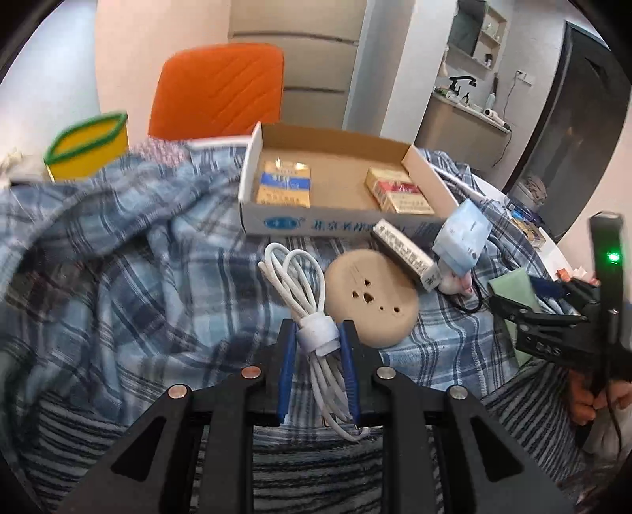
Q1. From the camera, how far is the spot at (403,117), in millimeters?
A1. 1045 mm

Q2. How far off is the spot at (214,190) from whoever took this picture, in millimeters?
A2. 258 mm

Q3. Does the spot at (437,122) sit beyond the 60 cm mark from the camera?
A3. yes

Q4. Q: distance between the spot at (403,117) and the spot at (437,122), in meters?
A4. 0.240 m

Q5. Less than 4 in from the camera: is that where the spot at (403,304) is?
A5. no

